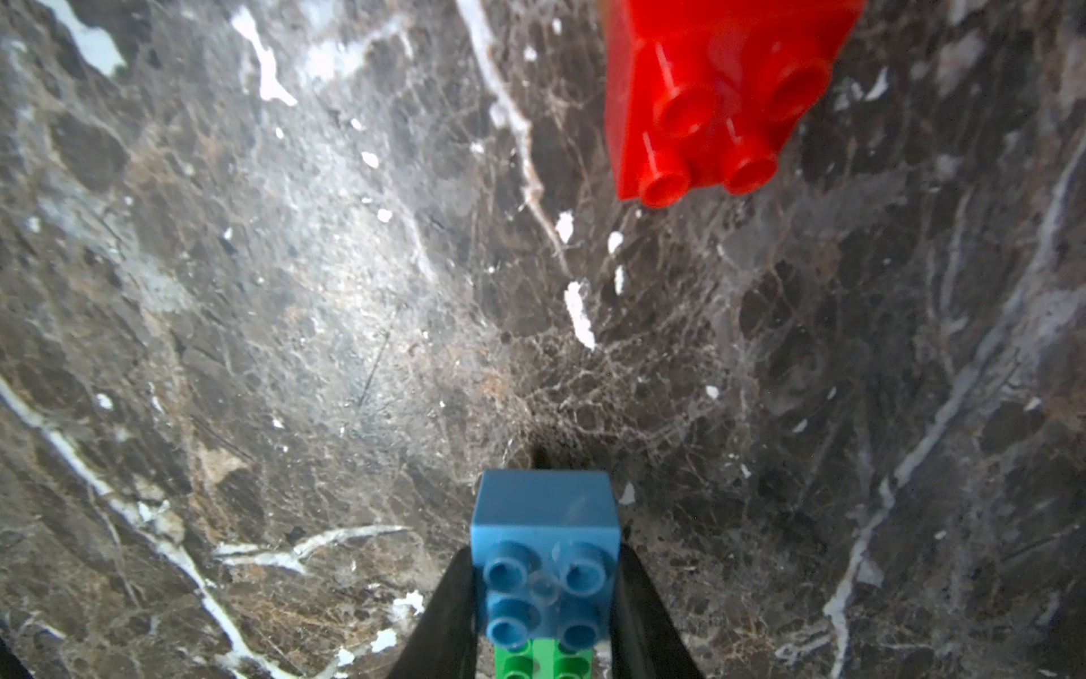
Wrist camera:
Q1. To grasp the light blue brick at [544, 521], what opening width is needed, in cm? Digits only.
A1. 3.1

